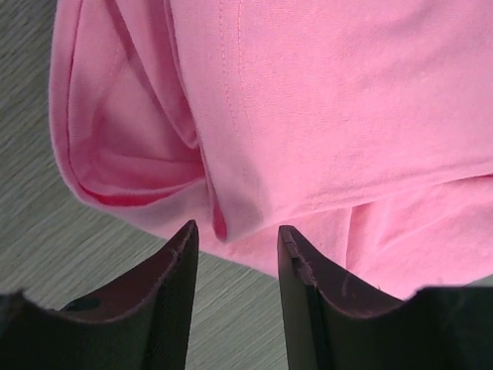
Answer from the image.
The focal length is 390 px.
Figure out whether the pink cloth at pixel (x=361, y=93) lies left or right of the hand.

Right

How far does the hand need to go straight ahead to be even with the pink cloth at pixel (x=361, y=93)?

4.6 cm

